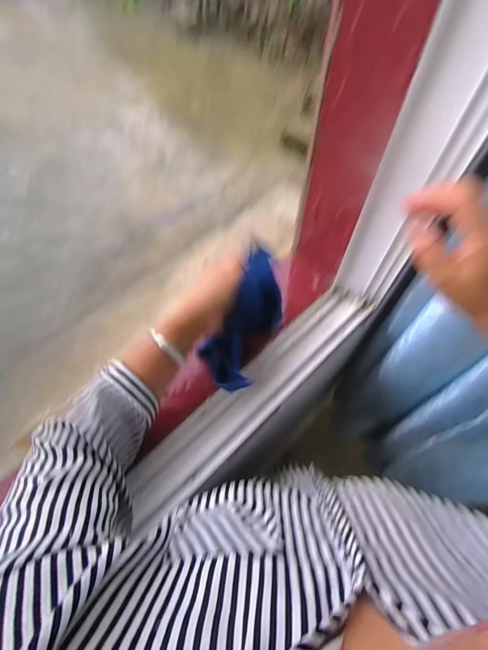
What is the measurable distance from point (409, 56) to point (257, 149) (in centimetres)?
216.3

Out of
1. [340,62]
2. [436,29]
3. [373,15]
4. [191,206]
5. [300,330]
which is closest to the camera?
[436,29]

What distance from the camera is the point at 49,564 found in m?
0.213

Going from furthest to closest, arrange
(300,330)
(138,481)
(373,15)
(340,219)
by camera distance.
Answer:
1. (300,330)
2. (340,219)
3. (138,481)
4. (373,15)

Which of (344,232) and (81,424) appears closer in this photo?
(81,424)

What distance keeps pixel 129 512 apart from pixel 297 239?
452 millimetres

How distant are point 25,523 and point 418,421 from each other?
0.540 m

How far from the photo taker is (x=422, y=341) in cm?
43.7

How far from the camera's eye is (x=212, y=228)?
1.907 m

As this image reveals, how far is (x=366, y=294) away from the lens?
49.7cm

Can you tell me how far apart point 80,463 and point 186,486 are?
0.416 ft

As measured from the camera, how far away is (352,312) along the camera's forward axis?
1.641 ft

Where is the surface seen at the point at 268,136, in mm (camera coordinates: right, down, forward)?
(165, -1292, 2246)

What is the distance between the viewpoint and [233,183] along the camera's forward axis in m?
2.108

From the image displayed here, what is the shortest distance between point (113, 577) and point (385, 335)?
19.08 inches

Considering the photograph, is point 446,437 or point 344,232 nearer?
point 344,232

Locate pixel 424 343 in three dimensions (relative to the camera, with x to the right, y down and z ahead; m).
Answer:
(0.240, 0.024, 0.436)

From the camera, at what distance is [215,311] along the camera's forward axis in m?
0.383

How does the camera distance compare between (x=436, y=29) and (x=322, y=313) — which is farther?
(x=322, y=313)

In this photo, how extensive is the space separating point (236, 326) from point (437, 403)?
326 millimetres

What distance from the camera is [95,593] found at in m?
0.195

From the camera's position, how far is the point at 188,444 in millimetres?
410

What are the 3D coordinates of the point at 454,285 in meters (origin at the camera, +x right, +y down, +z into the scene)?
(0.183, -0.034, 0.285)
